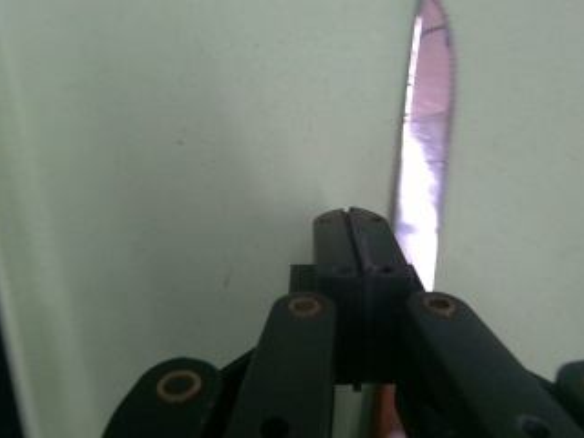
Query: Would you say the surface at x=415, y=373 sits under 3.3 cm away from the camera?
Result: No.
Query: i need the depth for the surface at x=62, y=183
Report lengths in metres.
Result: Roughly 0.126 m from the viewpoint.
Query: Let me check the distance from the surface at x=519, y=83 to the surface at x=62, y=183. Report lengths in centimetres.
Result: The distance is about 14.6 cm.
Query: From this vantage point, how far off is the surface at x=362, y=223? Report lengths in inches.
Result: Roughly 3.7 in.
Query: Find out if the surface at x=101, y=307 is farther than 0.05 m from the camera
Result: Yes.
